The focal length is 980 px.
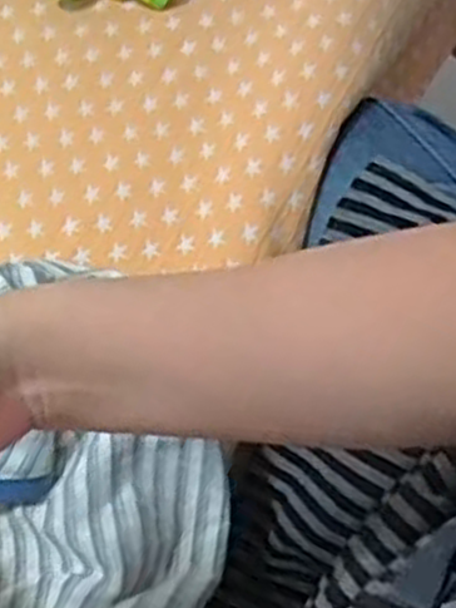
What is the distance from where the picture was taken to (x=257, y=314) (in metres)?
0.374

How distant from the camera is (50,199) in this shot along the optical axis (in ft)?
2.294

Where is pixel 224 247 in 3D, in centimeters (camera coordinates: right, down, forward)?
(-0.3, -3.9, 68.3)

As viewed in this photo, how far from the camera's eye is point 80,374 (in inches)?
14.39

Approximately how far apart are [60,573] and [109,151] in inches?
12.04

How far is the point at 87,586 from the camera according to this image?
0.573 m

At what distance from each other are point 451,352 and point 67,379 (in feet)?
0.472

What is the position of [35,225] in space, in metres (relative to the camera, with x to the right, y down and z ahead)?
(-0.139, -0.057, 0.692)

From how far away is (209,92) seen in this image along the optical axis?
73.1cm

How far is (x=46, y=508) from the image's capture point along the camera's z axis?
23.45 inches

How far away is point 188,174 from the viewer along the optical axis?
708 millimetres

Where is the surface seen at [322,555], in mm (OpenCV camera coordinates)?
(58, 157, 626)

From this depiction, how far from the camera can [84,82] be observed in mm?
736

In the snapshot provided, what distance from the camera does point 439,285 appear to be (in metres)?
0.386
